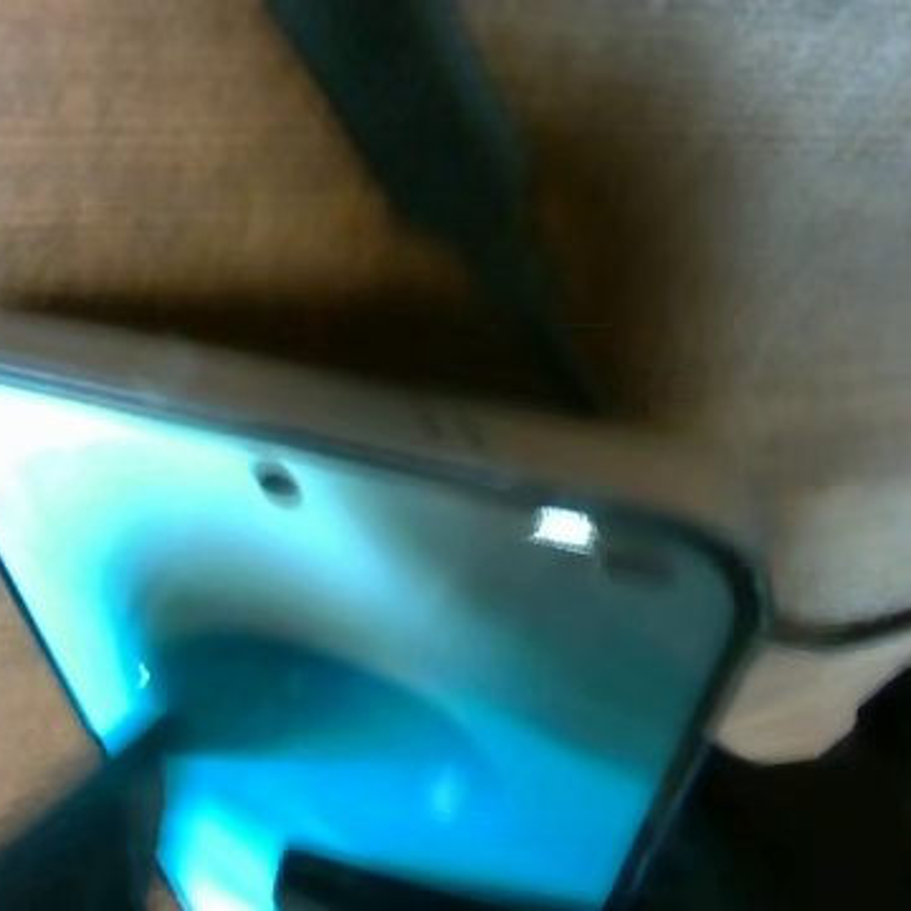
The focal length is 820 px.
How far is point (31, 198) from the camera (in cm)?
6.6
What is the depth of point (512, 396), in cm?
9.5
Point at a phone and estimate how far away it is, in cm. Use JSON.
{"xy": [418, 583], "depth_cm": 6.8}
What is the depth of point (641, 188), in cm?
8.2
